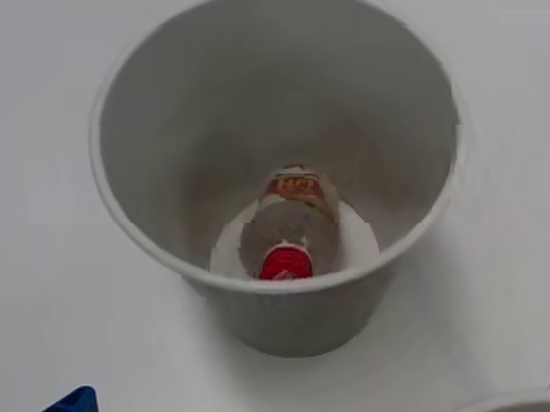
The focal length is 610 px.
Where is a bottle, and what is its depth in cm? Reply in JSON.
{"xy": [297, 220], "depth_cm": 41.2}
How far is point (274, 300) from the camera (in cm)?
30.5
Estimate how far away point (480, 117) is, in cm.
60.3
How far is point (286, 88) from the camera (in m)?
0.449
